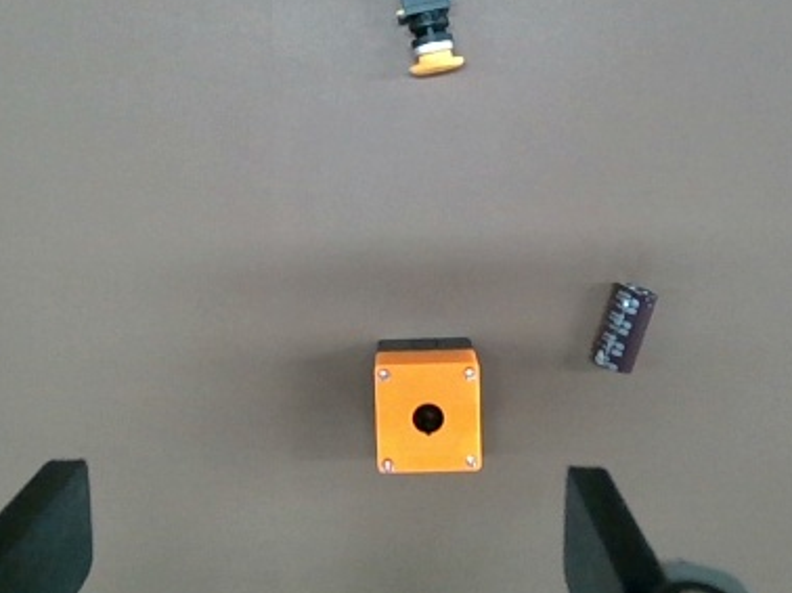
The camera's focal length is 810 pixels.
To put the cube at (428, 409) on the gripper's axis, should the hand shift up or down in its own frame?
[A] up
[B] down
B
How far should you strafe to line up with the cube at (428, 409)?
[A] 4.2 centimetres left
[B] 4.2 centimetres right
B
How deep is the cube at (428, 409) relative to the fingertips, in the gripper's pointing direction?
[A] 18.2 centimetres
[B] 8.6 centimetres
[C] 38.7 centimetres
C
